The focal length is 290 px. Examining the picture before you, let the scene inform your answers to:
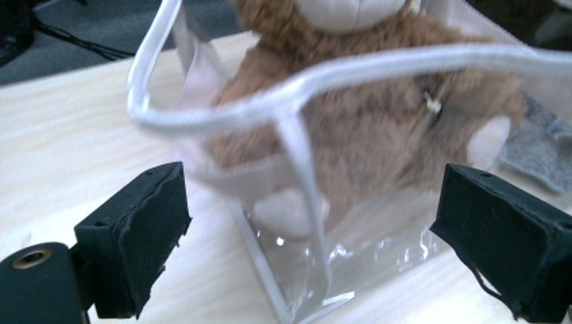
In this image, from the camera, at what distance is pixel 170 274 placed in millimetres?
255

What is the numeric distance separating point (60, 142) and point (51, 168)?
3.3 centimetres

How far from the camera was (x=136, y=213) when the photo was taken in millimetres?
67

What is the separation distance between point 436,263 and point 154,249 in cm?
27.8

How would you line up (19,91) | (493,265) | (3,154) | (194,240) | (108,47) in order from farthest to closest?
(108,47) → (19,91) → (3,154) → (194,240) → (493,265)

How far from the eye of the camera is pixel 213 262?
0.865 feet

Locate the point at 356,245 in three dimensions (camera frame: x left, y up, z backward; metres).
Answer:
(-0.068, -0.079, -0.280)

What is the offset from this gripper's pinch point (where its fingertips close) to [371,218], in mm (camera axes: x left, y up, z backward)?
(-77, -49, -182)

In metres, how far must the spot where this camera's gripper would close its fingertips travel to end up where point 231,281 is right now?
0.18

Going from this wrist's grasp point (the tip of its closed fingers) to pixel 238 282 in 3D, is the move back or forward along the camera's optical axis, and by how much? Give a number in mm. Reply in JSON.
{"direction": "forward", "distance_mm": 142}

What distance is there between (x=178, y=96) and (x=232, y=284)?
0.24 m

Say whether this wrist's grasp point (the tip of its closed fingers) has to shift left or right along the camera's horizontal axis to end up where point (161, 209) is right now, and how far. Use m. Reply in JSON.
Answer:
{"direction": "left", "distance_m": 0.043}

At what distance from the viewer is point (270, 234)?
280mm

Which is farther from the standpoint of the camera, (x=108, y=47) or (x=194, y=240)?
(x=108, y=47)

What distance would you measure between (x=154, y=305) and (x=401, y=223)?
23.9cm

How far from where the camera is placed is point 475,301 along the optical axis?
259 millimetres

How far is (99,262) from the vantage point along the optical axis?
0.199 ft

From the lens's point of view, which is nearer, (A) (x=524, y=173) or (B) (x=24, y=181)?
(B) (x=24, y=181)

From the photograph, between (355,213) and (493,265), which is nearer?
(493,265)

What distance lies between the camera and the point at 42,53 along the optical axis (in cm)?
131.1

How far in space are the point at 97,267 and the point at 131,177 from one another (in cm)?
27.2

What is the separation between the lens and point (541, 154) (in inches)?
12.53

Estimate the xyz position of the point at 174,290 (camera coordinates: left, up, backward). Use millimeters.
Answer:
(95, -110, -248)

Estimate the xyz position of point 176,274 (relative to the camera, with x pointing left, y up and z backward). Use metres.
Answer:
(0.096, -0.099, -0.255)

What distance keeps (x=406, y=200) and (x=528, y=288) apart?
10.07 inches

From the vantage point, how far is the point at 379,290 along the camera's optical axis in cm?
25.9

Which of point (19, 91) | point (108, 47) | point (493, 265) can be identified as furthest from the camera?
point (108, 47)
